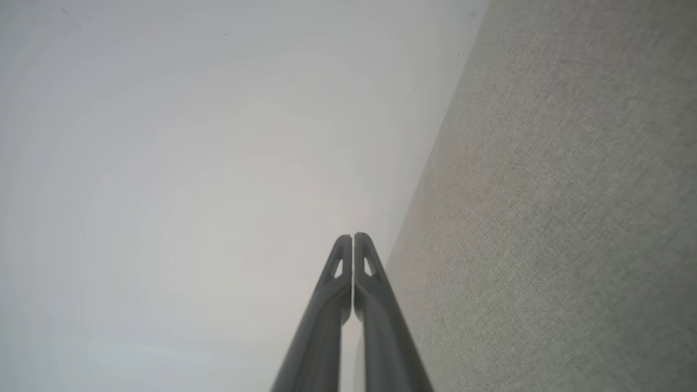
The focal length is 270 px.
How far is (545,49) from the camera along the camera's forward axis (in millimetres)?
197

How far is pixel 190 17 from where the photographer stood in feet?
1.428

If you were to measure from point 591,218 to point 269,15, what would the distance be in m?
0.516

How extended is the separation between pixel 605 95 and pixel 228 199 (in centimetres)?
63.5

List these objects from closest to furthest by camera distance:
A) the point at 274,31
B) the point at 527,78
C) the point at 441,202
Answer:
the point at 527,78 < the point at 441,202 < the point at 274,31

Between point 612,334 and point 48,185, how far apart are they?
88.4cm

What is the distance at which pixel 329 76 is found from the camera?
518mm

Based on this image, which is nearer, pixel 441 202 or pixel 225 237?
pixel 441 202

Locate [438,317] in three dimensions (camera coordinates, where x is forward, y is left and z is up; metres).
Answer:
(0.279, -0.094, -0.128)

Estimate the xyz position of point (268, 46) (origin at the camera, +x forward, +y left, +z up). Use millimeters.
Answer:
(471, 140, 263)

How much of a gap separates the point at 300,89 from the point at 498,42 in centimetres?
35.1

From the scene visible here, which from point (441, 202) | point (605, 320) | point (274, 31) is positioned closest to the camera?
point (605, 320)

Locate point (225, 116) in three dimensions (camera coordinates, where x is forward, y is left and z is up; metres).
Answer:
(0.520, 0.239, 0.153)

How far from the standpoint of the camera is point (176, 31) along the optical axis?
444 mm

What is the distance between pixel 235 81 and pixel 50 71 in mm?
323

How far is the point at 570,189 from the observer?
15.6cm

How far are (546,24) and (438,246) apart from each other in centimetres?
22.6

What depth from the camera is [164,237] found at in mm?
652

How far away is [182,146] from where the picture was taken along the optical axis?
21.54 inches

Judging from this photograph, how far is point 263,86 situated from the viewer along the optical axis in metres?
0.501

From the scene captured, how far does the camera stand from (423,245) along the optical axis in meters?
0.352

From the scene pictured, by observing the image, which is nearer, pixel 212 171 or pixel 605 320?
pixel 605 320

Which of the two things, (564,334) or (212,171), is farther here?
(212,171)
